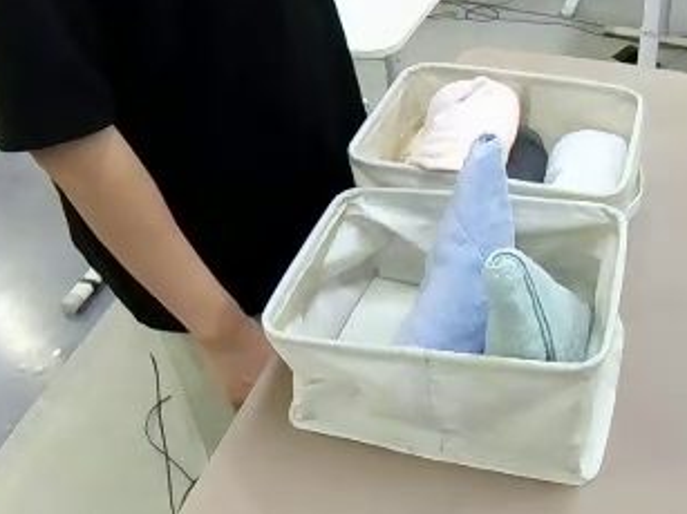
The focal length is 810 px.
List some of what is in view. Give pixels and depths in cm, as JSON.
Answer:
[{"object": "baskets", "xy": [444, 414], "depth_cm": 63.1}]

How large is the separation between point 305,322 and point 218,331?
4.77 inches

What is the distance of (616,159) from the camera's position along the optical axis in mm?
852

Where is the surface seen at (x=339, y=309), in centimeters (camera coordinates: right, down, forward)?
(-0.5, 5.2, 80.3)

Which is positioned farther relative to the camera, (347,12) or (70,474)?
(70,474)

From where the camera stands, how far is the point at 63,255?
98.68 inches

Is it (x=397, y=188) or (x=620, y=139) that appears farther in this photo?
(x=620, y=139)

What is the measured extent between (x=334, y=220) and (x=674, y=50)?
2.851m

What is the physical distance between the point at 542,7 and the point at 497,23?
0.287 m

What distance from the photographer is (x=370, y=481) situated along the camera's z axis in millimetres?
663

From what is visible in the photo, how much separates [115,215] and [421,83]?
404mm

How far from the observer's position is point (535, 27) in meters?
3.501

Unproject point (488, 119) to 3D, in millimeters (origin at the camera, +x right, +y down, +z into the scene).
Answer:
(150, -146, 835)

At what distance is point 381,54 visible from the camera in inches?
53.27

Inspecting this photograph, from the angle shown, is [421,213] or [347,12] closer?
[421,213]

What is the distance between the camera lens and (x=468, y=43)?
11.291ft

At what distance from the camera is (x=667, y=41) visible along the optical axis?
10.405ft

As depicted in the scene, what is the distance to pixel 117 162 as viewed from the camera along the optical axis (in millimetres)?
705
